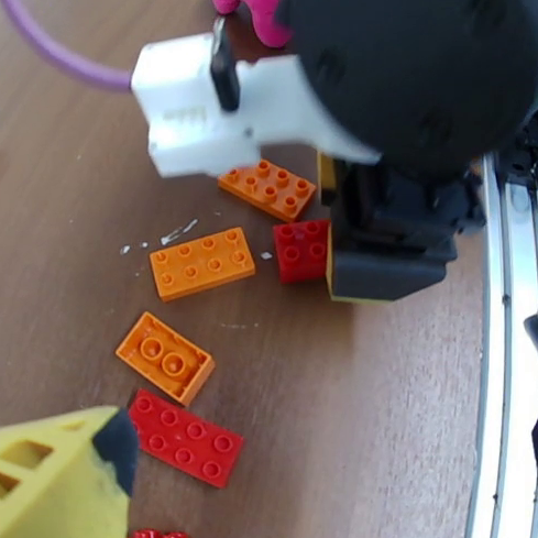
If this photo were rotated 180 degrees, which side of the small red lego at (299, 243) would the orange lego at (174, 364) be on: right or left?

Right.

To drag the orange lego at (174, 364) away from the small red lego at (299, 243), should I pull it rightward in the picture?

No.

